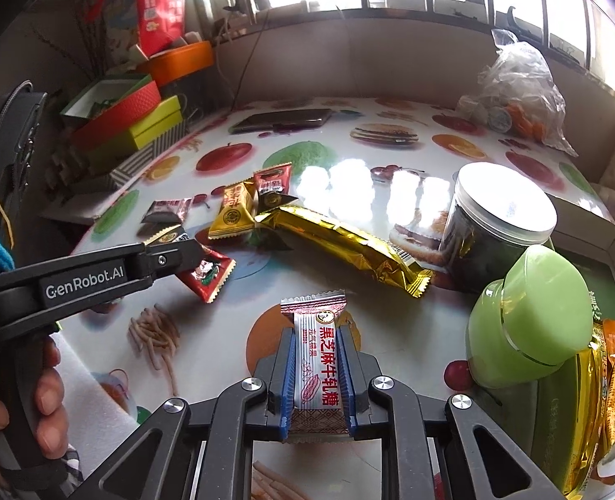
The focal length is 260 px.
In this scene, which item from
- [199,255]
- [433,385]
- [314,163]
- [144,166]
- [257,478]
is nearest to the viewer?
[257,478]

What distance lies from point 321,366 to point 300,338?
0.054ft

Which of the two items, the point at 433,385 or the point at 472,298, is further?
the point at 472,298

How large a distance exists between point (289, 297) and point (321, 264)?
3.2 centimetres

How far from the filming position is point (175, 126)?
0.462 m

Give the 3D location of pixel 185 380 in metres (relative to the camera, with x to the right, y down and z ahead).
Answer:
(-0.075, 0.077, 0.128)

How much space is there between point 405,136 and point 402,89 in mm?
255

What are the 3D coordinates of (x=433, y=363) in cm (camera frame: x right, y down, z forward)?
(6.8, 6.0, 11.6)

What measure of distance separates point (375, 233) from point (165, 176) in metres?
0.314

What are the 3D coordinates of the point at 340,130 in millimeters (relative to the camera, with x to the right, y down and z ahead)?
(46, -173, 339)

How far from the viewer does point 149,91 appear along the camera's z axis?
1.164 ft

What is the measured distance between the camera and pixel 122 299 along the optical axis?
7.07 inches

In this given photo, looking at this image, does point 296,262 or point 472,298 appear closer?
point 472,298

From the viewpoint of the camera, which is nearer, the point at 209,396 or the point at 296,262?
the point at 209,396

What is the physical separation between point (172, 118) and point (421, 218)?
532mm

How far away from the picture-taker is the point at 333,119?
1.239 feet

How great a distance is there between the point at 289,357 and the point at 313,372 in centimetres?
1.4

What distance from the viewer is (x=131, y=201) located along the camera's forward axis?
301 millimetres

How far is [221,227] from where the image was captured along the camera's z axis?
0.648ft

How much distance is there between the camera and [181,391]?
0.123 metres

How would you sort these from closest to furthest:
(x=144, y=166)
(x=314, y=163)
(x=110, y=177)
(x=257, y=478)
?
1. (x=257, y=478)
2. (x=314, y=163)
3. (x=110, y=177)
4. (x=144, y=166)

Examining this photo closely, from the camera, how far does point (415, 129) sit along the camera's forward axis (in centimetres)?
32.7

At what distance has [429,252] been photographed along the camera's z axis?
16.8 centimetres
